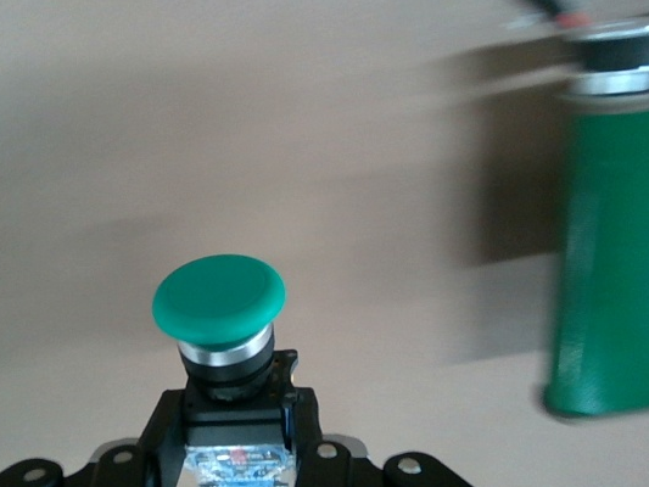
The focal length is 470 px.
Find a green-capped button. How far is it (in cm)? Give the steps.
Location: (217, 301)
Endpoints: (153, 316), (283, 284)
Apparent size = √((283 - 153)² + (316 - 284)²) = 134 px
Actual size ≈ 3.6 cm
Distance from the camera = focal length · actual size / apparent size = 470 · 3.6 / 134 = 12.6 cm
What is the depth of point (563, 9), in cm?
20.5
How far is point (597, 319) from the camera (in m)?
0.20
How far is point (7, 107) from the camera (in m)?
0.22
